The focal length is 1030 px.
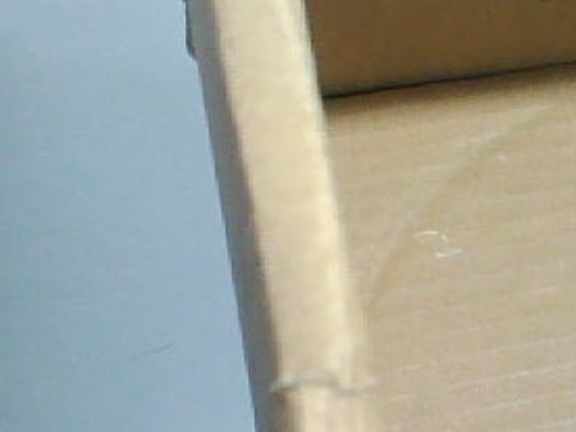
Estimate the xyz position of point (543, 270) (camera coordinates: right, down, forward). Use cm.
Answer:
(8.1, 1.7, 32.5)

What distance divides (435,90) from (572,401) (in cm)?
11.4

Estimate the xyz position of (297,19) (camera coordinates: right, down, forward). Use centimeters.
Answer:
(0.1, -2.2, 11.7)

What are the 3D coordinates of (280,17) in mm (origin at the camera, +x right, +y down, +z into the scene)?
(-1, -22, 114)

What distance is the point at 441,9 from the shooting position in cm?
31.2

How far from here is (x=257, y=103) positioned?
0.367 feet

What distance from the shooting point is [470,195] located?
33.9 centimetres

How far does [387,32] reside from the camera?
320mm

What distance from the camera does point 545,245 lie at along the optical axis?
1.078 ft

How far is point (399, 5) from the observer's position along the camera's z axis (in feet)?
1.014

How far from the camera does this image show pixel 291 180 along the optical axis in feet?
0.363

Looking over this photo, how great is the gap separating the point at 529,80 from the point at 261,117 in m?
0.250

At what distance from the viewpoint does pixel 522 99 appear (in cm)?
34.6

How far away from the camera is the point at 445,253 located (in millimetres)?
331
